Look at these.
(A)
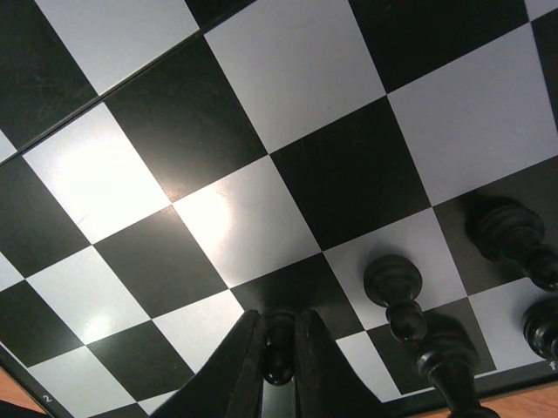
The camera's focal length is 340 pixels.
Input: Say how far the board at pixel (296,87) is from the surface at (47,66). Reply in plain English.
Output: The vector from the board at pixel (296,87) to the surface at (47,66) has a length of 6.3 cm.
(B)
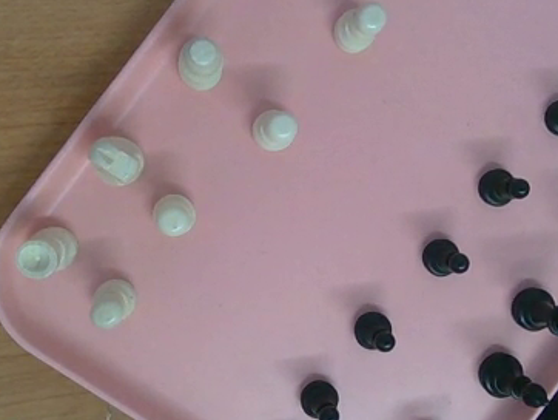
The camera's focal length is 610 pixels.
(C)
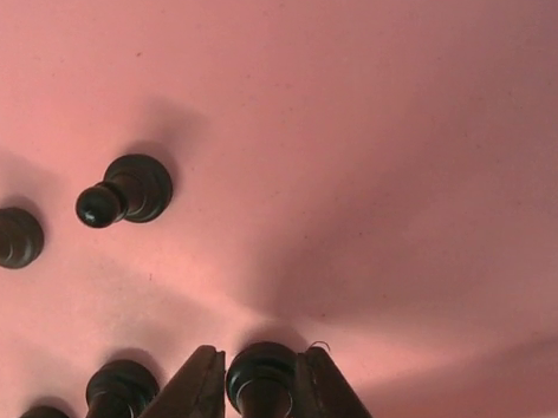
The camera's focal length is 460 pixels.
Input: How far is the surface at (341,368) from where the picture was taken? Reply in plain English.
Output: Looking through the camera, the surface at (341,368) is about 10.9 cm away.
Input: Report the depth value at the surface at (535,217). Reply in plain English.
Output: The surface at (535,217) sits 9.4 cm from the camera.
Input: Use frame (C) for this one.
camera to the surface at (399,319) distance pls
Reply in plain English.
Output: In camera coordinates, the surface at (399,319) has a depth of 10.4 cm.
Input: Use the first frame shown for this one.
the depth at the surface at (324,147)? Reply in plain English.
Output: As far as I can tell, the surface at (324,147) is 8.6 cm from the camera.
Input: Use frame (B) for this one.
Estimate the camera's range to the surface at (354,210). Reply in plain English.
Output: The surface at (354,210) lies at roughly 24.5 cm from the camera.
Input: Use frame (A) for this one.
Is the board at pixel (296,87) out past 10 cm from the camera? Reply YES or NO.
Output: NO
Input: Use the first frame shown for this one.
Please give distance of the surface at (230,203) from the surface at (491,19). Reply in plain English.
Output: The surface at (230,203) and the surface at (491,19) sit about 7.4 cm from each other.
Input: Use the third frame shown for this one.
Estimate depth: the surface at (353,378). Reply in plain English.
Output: The distance from the camera to the surface at (353,378) comes out to 10.9 cm.
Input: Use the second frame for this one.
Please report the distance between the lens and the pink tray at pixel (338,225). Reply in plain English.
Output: From where the picture was taken, the pink tray at pixel (338,225) is about 24.4 cm away.
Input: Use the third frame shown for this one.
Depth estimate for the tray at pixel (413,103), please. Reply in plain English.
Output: The depth at the tray at pixel (413,103) is 9.2 cm.
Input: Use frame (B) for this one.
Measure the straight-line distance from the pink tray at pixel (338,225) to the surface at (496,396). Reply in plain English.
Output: Between the pink tray at pixel (338,225) and the surface at (496,396), the distance is 10.2 cm.
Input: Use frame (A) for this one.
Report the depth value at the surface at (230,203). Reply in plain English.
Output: The surface at (230,203) lies at roughly 9.4 cm from the camera.
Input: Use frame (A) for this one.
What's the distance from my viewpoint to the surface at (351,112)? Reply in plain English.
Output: From the lens, the surface at (351,112) is about 8.2 cm away.
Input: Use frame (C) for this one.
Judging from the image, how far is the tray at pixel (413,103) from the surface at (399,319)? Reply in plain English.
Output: The distance from the tray at pixel (413,103) to the surface at (399,319) is 4.7 cm.
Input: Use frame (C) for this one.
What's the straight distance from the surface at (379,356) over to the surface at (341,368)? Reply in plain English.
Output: The 3D distance between the surface at (379,356) and the surface at (341,368) comes to 0.9 cm.
